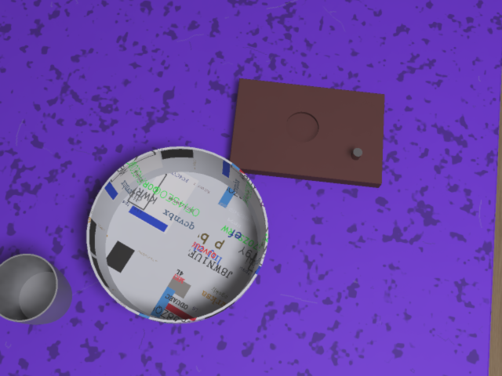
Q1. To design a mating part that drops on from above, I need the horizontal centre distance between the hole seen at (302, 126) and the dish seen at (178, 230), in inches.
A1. 5

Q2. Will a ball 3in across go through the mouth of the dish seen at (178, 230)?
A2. Yes

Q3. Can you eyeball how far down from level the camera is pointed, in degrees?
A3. 72

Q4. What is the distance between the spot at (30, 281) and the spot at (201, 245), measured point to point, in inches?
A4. 5

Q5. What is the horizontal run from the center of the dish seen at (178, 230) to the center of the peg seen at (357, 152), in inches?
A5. 6

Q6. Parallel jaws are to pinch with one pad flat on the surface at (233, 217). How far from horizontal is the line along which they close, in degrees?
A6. 90

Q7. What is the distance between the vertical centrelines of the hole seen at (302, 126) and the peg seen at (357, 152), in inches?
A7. 2

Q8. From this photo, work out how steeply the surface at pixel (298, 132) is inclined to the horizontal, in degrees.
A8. 0

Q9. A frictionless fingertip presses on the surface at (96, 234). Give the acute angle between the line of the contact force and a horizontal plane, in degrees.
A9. 4

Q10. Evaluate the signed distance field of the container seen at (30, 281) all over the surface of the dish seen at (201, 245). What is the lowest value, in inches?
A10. 1

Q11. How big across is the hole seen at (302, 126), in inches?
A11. 1

